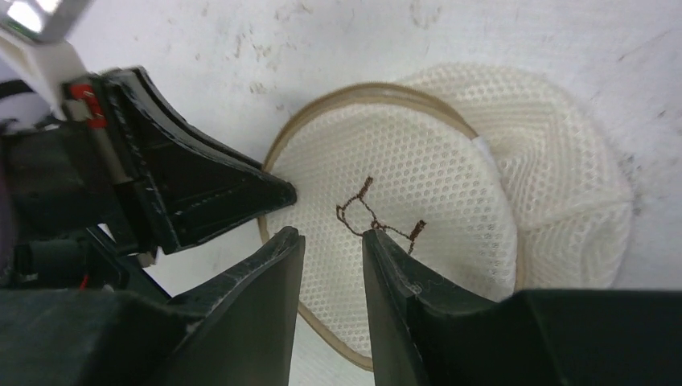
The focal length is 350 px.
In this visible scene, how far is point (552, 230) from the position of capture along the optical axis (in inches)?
7.14

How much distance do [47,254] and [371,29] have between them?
435 mm

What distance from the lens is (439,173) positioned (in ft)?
0.590

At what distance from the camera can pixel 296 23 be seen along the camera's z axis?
28.8 centimetres

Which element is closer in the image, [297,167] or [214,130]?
[297,167]

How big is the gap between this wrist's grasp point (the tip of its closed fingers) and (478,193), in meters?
0.077

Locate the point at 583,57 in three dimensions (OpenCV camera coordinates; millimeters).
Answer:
(127, -70, 179)

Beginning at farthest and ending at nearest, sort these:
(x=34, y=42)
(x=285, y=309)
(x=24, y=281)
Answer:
(x=24, y=281) > (x=34, y=42) > (x=285, y=309)

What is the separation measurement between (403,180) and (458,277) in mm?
60

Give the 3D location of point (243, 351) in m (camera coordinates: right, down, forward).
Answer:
(-0.017, 0.029, 0.063)

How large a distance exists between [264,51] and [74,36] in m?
0.426

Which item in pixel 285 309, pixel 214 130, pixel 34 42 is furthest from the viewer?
pixel 214 130

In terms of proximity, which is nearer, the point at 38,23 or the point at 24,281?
the point at 38,23

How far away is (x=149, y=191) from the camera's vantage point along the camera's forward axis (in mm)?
182

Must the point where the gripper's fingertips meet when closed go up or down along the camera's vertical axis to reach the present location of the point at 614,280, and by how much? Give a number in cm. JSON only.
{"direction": "down", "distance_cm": 2.4}

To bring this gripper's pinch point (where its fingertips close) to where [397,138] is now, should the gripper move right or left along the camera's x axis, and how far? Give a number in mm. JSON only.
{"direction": "right", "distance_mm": 35}

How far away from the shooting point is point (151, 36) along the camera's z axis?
410mm

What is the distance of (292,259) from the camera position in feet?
0.399

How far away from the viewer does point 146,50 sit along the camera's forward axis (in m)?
0.414

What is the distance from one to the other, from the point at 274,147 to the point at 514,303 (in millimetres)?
210

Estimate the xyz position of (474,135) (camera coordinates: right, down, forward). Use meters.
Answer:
(0.067, -0.028, 0.171)

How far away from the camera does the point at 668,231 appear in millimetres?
157

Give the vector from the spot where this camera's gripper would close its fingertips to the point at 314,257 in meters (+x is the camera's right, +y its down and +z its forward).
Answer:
(-0.013, 0.025, 0.085)

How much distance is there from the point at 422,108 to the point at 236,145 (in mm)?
193

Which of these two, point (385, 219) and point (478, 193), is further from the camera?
point (385, 219)

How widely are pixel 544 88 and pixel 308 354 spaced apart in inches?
9.11

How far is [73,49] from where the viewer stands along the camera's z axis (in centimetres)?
16.0
